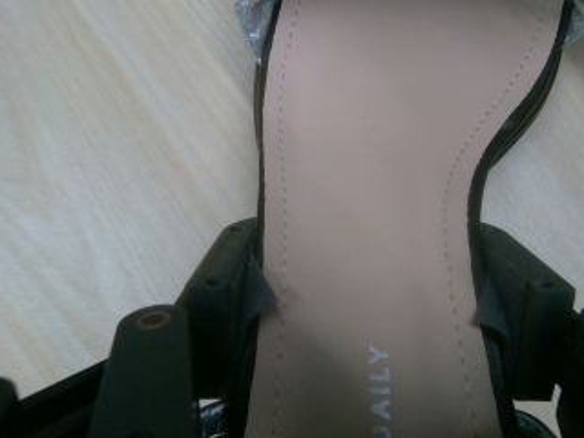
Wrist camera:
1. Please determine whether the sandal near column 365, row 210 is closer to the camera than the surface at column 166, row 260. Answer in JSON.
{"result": true}
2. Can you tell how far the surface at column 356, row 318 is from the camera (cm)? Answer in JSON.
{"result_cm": 7.4}
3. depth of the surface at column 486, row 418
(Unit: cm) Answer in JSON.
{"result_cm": 6.3}
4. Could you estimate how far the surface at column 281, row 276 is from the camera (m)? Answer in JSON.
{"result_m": 0.080}
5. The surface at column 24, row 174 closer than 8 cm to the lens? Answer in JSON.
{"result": false}
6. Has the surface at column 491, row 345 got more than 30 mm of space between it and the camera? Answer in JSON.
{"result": true}
